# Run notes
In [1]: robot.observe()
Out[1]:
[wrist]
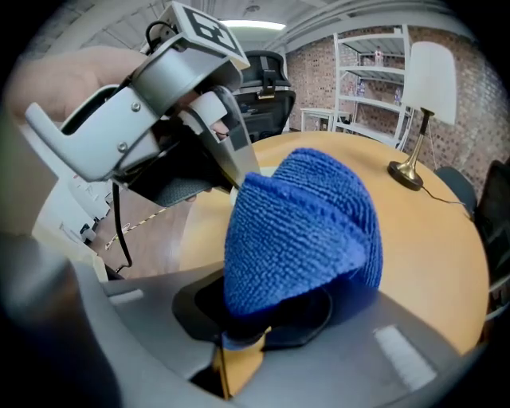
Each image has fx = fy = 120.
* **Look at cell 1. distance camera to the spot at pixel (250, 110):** 55.8 cm
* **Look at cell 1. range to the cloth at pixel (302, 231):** 5.1 cm
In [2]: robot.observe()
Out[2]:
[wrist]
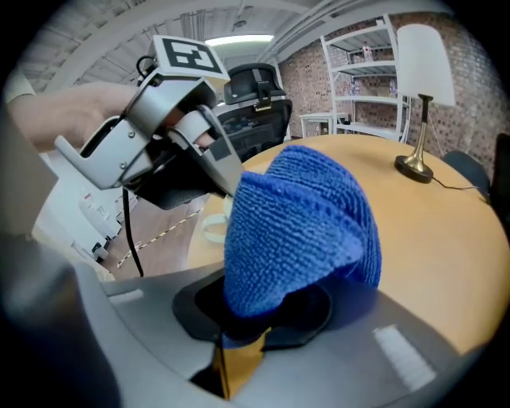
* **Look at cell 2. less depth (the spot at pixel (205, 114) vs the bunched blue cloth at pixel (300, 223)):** the bunched blue cloth at pixel (300, 223)
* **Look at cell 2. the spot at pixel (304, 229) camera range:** 5.1 cm
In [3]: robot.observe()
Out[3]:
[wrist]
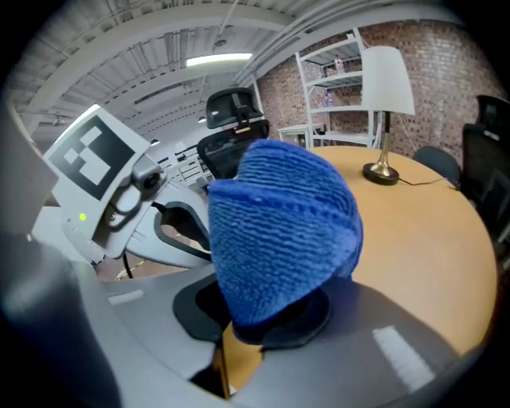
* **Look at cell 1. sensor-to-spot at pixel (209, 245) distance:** 18.1 cm
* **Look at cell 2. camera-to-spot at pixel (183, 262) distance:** 106.7 cm
